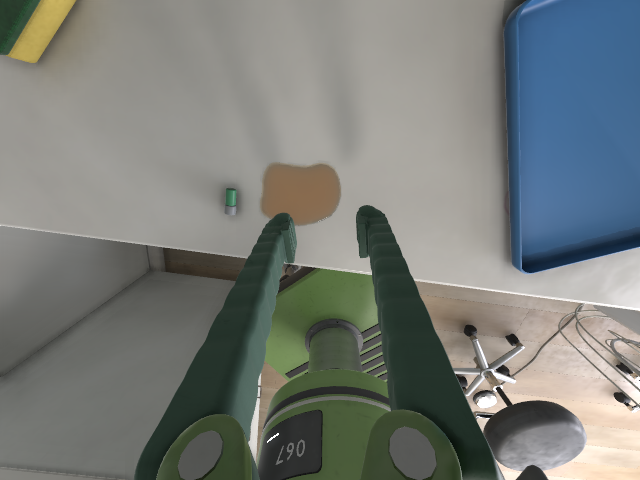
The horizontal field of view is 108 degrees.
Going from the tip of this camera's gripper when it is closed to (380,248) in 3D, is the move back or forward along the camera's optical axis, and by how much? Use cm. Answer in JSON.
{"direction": "back", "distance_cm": 8.5}

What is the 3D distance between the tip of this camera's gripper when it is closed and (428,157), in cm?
15.3

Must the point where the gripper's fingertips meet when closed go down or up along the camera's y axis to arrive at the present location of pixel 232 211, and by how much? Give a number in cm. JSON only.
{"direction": "up", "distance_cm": 2.6}

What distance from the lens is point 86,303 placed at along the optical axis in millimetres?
875

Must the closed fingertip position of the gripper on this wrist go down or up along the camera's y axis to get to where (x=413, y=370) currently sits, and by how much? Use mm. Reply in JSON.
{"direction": "down", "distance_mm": 48}

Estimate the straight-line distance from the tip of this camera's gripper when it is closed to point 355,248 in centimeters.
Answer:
9.7

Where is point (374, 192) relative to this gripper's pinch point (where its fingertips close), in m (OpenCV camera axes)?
(0.062, -0.049, 0.056)

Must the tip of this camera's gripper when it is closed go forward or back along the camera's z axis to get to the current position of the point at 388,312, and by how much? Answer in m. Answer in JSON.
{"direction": "back", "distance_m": 0.139}

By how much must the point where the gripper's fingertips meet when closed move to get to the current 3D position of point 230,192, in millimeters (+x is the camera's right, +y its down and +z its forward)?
(-113, -47, 47)

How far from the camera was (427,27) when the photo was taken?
0.228 meters

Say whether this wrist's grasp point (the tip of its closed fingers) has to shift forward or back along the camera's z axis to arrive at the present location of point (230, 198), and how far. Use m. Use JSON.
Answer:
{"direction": "forward", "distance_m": 0.050}

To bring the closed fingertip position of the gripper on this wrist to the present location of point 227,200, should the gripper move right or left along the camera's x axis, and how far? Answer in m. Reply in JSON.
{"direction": "left", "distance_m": 0.118}

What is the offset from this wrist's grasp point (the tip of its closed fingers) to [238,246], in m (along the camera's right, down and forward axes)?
(-0.117, 0.018, 0.088)

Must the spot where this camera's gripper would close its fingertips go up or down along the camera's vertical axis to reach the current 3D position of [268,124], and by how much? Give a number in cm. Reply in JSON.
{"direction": "up", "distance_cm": 12.0}

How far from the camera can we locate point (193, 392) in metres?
0.070

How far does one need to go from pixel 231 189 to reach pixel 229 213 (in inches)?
1.16

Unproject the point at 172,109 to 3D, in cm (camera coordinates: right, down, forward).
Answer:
(-16.3, -14.5, 26.0)

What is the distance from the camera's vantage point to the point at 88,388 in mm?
651

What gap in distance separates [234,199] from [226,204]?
1.2 cm
